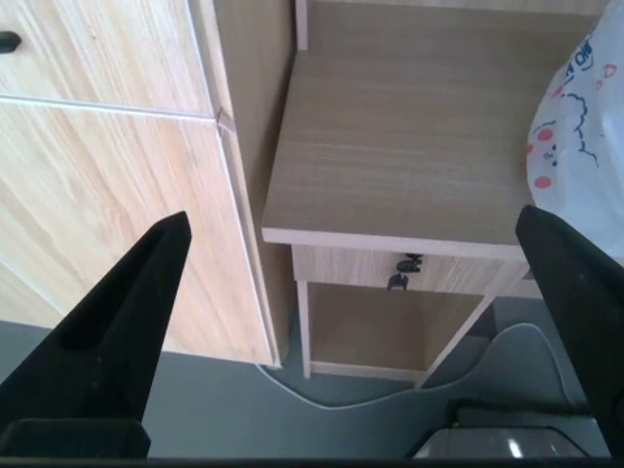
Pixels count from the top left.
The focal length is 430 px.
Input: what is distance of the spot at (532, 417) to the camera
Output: About 40.8 inches
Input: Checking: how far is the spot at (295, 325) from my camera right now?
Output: About 43.7 inches
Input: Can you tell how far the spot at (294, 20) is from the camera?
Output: About 24.8 inches
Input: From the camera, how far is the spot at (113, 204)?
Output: About 21.4 inches
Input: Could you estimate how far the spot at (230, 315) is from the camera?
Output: About 31.0 inches
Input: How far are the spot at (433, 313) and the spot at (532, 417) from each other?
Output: About 15.1 inches
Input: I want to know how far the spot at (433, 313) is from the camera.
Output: About 37.4 inches
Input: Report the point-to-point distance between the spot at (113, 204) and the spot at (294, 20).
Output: About 14.2 inches
